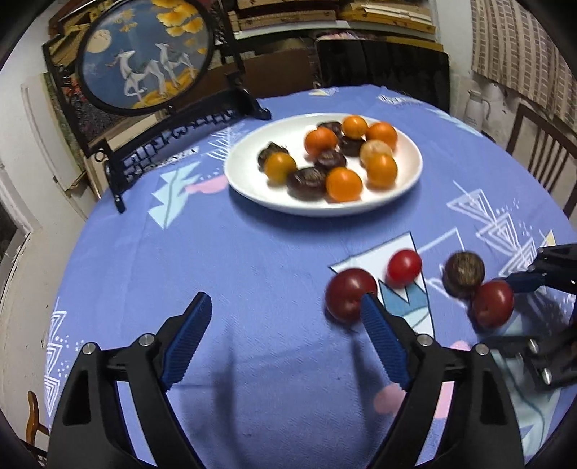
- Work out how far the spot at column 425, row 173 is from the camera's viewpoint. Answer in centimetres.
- 24.9 centimetres
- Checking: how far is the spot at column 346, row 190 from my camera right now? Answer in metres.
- 0.202 metres
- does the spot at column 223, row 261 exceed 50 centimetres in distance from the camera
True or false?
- False
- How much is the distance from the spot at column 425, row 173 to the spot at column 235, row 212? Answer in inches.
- 10.1 inches
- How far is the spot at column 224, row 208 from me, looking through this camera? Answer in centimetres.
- 26.4 centimetres
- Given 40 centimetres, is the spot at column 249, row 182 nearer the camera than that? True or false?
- True
